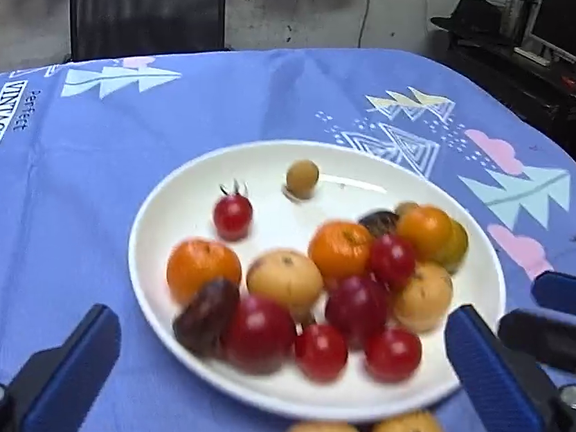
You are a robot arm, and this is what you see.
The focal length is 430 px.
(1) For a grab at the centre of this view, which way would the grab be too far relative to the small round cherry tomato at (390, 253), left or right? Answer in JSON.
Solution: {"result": "left"}
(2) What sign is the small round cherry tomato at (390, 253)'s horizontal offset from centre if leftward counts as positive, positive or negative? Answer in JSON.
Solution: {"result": "negative"}
